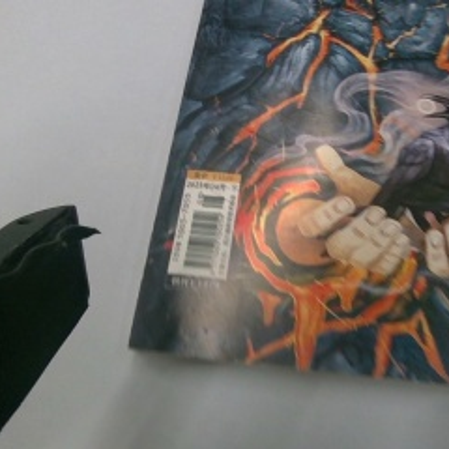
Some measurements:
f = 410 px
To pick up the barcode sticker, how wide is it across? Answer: Approximately 2.0 centimetres
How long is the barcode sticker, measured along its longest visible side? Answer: Approximately 3.9 centimetres
